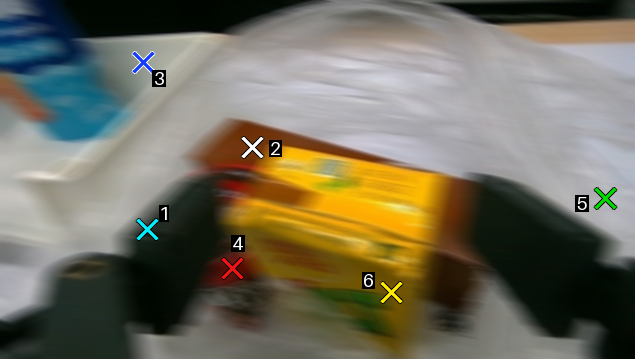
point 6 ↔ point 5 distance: 19 centimetres.
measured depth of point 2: 22 centimetres.
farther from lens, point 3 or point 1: Point 3.
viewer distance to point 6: 10 centimetres.
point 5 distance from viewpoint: 20 centimetres.
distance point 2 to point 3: 22 centimetres.
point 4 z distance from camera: 14 centimetres.
